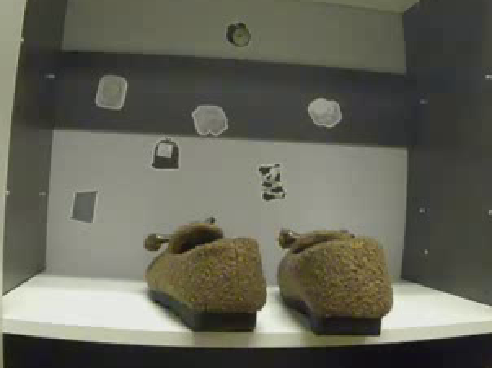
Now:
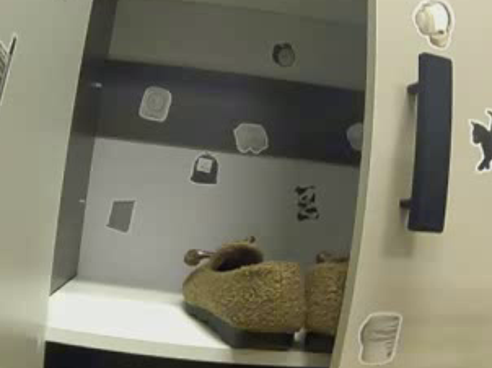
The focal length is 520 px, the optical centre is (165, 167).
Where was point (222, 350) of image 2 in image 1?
[183, 334]
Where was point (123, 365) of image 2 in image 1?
[93, 356]
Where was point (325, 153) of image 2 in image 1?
[287, 131]
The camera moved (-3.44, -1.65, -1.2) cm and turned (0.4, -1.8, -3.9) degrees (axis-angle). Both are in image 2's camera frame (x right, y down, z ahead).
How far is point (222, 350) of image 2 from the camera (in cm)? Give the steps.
Same point in image 1: (183, 334)
Lens distortion: too large to triangulate
Estimated depth ≈ 48.4 cm
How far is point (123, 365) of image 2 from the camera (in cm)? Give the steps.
Same point in image 1: (93, 356)
Lens distortion: too large to triangulate
Estimated depth ≈ 80.5 cm
